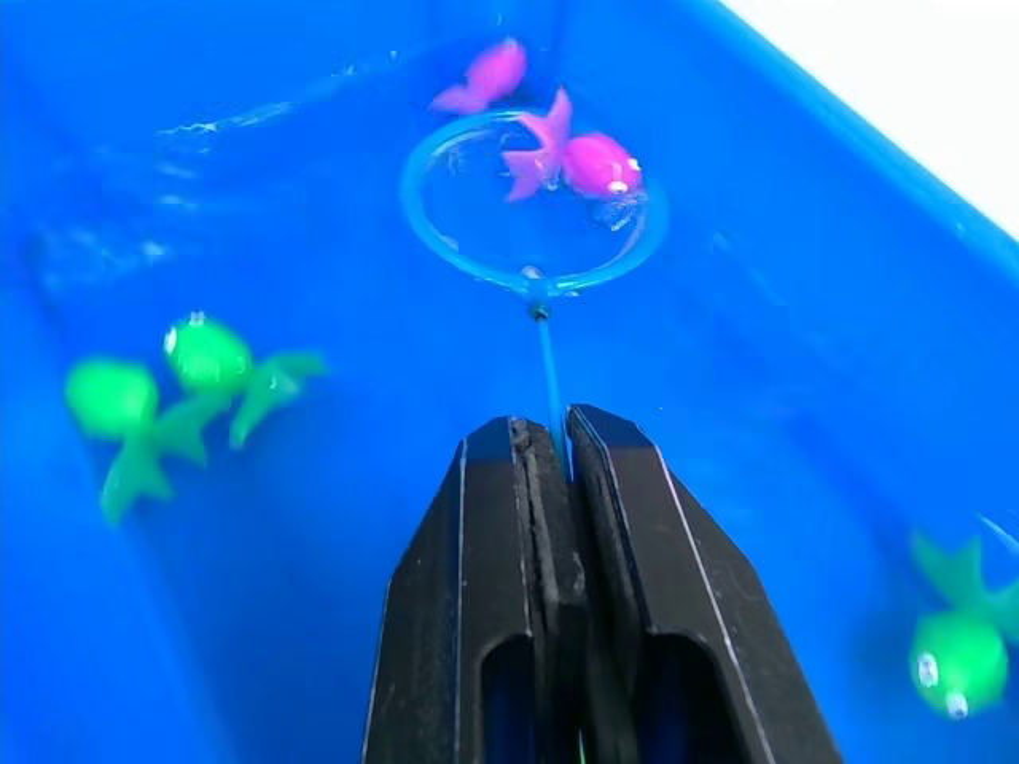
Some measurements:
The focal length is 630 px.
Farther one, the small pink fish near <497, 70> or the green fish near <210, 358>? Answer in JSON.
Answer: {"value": "small pink fish"}
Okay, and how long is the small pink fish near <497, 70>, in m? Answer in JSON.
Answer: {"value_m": 0.029}
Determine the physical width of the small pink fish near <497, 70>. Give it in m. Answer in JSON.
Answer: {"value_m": 0.014}
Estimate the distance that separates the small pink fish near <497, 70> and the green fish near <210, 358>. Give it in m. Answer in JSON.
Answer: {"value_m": 0.126}
